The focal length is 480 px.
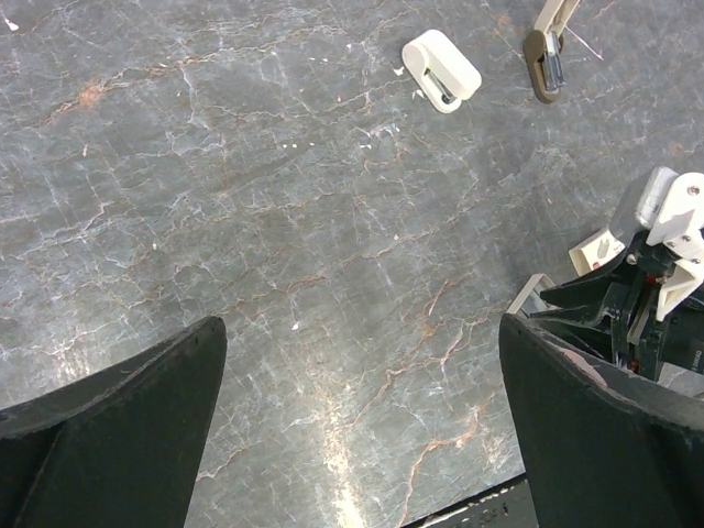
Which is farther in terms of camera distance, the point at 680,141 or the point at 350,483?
the point at 680,141

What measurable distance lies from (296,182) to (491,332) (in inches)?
7.94

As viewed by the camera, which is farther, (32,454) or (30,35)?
(30,35)

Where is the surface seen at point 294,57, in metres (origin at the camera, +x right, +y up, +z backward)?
(-0.044, 0.156, -0.361)

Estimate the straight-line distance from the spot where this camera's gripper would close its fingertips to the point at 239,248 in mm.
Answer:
197

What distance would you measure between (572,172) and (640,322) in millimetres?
225

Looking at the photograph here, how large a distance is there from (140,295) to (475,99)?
319 millimetres

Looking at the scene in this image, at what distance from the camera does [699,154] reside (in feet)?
1.76

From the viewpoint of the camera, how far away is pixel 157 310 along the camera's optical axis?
0.30 m

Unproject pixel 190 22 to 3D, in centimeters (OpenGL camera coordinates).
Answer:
(-11.3, 16.9, -33.5)

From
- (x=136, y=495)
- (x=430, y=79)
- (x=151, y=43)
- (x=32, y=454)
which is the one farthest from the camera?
(x=430, y=79)

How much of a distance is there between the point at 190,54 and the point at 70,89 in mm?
80

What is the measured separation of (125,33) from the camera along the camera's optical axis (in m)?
0.32

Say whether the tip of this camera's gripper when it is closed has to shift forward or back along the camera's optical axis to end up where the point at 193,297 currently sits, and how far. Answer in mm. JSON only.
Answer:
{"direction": "forward", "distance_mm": 163}

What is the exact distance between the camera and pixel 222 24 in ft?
1.13

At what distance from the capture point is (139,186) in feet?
1.01

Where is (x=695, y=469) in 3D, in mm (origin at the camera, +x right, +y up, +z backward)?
(44, -26, -59)

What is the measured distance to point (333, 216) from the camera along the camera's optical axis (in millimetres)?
356

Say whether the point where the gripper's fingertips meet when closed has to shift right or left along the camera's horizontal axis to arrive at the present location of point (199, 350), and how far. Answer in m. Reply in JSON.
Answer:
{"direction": "left", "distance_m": 0.043}

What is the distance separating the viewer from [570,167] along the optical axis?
1.494 feet

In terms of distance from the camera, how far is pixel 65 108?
0.980ft

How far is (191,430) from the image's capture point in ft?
0.40

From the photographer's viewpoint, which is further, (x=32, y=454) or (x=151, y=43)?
(x=151, y=43)

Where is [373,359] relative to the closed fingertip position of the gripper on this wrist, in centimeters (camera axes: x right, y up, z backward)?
(1.4, -5.2, -20.4)

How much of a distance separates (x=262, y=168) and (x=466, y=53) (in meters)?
0.22

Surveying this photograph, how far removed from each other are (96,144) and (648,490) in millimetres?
329

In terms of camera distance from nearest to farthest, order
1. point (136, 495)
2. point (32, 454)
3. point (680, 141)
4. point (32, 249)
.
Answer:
point (32, 454), point (136, 495), point (32, 249), point (680, 141)
